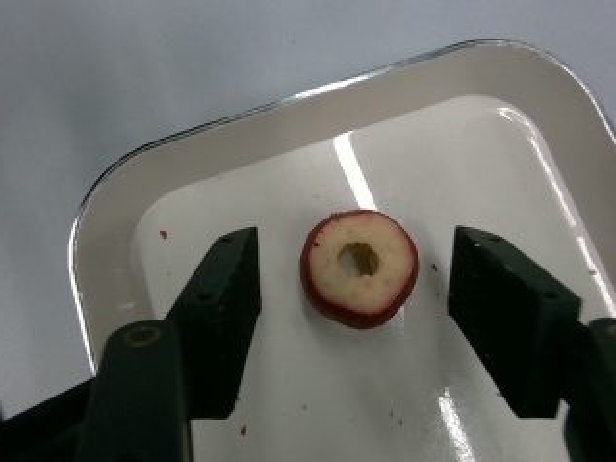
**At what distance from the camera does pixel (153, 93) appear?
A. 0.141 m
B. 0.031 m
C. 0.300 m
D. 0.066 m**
A

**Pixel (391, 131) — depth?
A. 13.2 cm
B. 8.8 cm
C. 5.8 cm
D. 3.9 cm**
A

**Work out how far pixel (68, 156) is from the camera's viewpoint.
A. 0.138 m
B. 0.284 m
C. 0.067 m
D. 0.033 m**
A

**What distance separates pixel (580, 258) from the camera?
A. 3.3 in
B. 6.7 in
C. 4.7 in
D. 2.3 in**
C

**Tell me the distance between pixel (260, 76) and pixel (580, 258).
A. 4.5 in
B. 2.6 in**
A

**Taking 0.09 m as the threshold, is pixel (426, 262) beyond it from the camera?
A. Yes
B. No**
A

